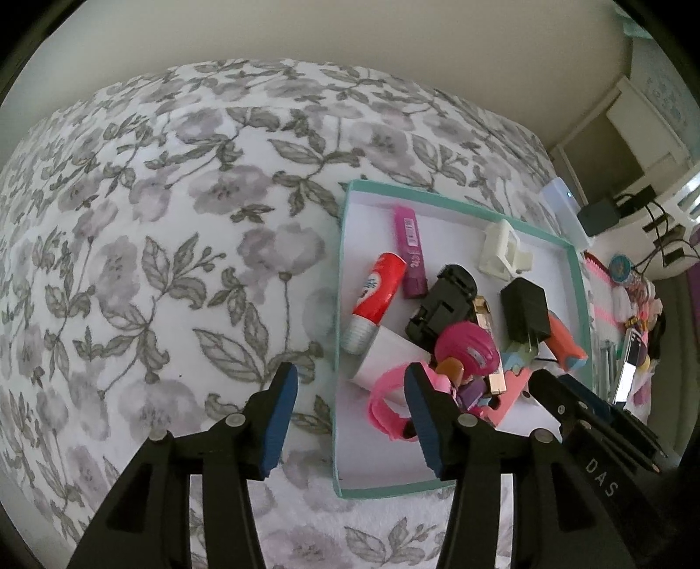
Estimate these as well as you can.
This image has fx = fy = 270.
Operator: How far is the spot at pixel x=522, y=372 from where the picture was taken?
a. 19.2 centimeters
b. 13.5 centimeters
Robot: a.
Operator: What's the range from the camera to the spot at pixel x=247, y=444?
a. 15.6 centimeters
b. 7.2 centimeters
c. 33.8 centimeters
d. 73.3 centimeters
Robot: b.
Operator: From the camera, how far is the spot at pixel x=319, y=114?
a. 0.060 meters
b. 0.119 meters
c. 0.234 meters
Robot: c.
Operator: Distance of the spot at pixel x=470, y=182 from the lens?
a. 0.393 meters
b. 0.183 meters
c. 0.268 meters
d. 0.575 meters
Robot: c.
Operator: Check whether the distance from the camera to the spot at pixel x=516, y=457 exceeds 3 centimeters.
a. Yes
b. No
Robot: a.
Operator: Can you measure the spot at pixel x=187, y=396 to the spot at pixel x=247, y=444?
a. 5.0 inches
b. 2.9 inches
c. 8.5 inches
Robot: a.
